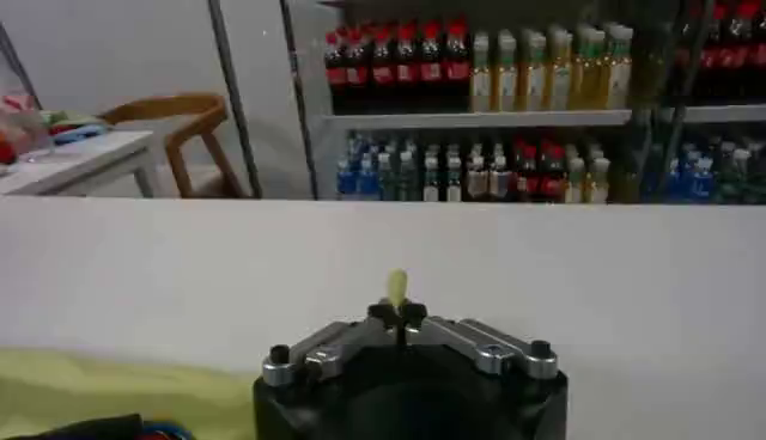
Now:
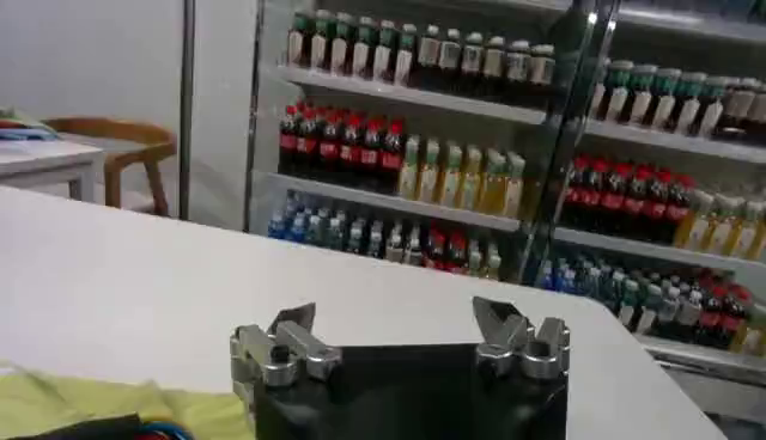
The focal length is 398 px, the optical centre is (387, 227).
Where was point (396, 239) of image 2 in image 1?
[478, 161]
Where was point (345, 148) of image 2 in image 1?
[402, 68]
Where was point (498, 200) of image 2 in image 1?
[599, 89]
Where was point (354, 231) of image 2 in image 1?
[429, 161]
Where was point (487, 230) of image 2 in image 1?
[587, 129]
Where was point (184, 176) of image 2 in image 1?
[244, 136]
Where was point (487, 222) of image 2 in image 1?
[588, 120]
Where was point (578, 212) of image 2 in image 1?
[714, 80]
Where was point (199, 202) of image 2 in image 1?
[264, 160]
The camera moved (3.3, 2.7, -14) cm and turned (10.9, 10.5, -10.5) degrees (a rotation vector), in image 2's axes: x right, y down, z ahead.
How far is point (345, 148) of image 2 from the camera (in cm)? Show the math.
Match in image 1: (402, 68)
Lens distortion: small
With the camera's turn undone = (402, 68) rotated by (-10.9, -10.5, 10.5) degrees = (351, 148)
Disparity in x = 351 − 345 = 6 px, too small to triangulate
Depth ≈ 134.1 cm
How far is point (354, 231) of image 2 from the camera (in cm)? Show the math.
Match in image 1: (429, 161)
Lens distortion: small
With the camera's turn undone = (429, 161) rotated by (-10.9, -10.5, 10.5) degrees = (360, 239)
Disparity in y = 239 − 231 = 8 px, too small to triangulate
Depth ≈ 142.3 cm
